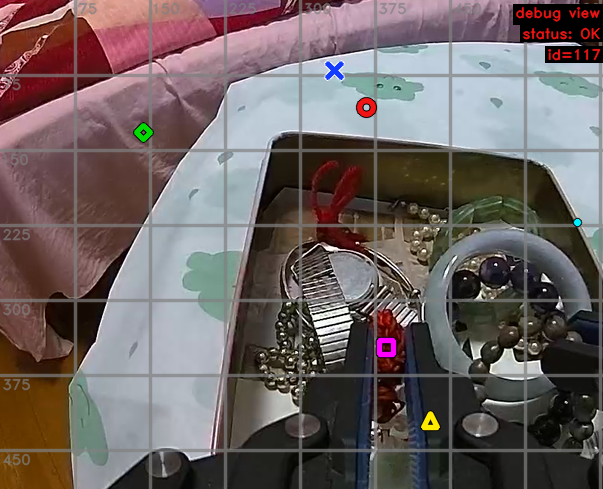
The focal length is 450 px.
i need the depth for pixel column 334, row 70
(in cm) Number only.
35.6
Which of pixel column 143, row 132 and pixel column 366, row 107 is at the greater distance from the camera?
pixel column 143, row 132
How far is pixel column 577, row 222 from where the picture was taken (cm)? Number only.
18.1
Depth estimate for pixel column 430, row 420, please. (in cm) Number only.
8.2
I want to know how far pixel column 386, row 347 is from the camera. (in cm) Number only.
12.4
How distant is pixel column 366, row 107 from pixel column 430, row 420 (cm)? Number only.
27.3
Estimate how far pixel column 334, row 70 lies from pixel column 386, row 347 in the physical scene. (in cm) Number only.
29.0
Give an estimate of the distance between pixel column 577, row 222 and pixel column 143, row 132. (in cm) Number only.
69.4
